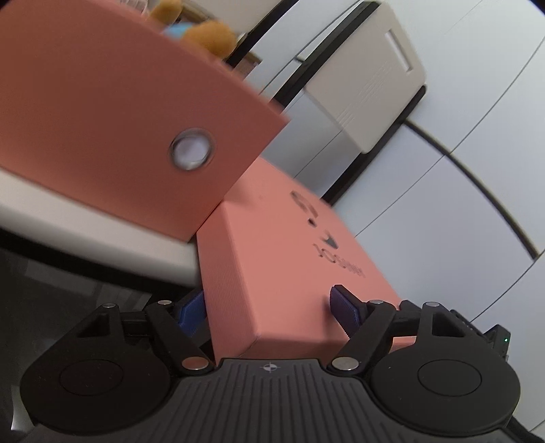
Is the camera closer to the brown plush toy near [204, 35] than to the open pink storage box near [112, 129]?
No.
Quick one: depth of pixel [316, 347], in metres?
0.116 metres.
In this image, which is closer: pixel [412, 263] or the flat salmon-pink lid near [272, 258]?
The flat salmon-pink lid near [272, 258].
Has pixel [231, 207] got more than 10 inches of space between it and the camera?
No.
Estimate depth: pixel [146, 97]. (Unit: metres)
0.106 metres.
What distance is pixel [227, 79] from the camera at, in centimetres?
11.4 centimetres.
